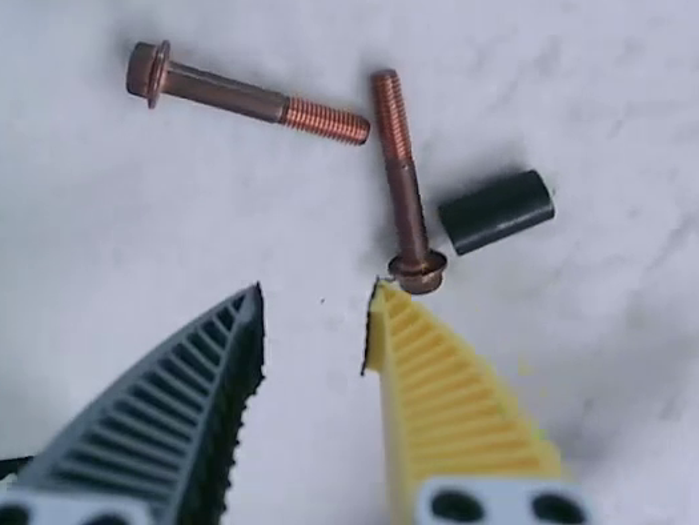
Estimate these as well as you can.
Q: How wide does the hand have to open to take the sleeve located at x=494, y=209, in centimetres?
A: 1.9 cm
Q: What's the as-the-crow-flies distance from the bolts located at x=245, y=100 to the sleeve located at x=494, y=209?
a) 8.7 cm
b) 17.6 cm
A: a
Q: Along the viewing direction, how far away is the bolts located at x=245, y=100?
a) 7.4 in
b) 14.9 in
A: a
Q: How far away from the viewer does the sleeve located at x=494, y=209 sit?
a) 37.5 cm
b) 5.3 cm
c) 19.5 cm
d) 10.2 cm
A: c
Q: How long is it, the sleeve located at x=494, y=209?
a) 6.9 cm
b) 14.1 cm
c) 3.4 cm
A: c
